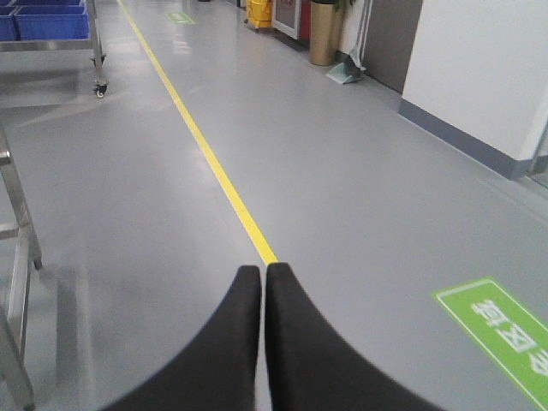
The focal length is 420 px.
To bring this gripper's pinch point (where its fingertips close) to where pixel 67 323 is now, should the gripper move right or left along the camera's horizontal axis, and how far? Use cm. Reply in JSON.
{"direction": "left", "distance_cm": 60.4}

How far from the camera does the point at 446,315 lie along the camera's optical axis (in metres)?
1.407

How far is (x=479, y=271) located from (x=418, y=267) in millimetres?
226

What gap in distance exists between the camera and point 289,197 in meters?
1.969

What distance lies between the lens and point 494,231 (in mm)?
1827

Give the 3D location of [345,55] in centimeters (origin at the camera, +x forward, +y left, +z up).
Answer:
(380.5, -72.7, 117.8)

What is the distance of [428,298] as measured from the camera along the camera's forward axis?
1469 millimetres

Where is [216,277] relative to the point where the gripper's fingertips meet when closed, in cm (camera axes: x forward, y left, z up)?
(138.0, 17.1, -29.4)

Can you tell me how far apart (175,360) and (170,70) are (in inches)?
143.11

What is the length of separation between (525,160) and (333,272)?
4.369 feet

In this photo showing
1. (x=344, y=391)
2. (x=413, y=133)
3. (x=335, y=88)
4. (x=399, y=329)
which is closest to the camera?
(x=344, y=391)

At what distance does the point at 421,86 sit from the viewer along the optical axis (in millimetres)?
2672

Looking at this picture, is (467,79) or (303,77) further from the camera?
(303,77)

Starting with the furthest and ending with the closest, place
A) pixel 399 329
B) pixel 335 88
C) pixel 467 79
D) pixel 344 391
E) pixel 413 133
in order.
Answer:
pixel 335 88 > pixel 413 133 > pixel 467 79 > pixel 399 329 > pixel 344 391

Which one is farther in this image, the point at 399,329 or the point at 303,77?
the point at 303,77

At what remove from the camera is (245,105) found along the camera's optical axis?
115.31 inches

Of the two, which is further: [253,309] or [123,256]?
[123,256]

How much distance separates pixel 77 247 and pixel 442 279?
1.359m

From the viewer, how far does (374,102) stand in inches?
122.78

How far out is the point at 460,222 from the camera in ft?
6.137

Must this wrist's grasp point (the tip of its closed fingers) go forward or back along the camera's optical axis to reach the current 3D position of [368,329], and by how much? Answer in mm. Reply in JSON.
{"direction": "forward", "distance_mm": 1218}

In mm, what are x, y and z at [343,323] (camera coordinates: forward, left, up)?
(1353, -253, -436)

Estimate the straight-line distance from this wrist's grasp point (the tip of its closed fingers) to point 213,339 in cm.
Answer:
4.3

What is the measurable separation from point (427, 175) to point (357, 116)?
796mm

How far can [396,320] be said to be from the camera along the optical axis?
1377mm

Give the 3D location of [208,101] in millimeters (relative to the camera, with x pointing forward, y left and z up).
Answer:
(2954, 389, 594)

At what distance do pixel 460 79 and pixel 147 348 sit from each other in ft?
7.011
